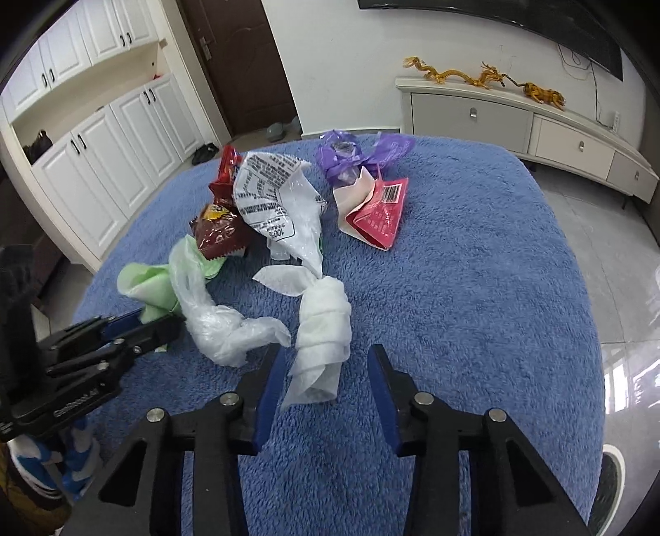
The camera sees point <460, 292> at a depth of 139 mm.
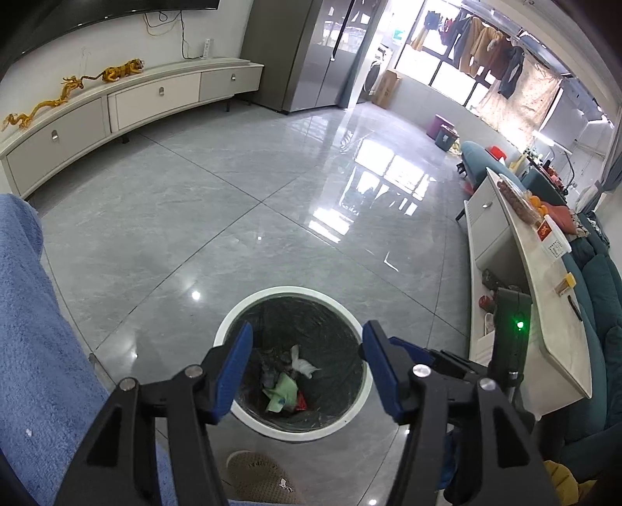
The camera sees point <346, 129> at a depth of 1780 mm.
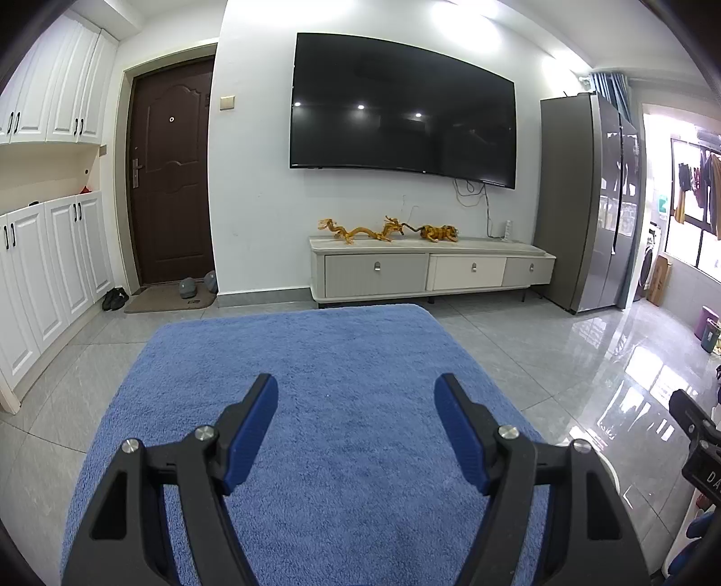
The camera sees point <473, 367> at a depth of 407 mm.
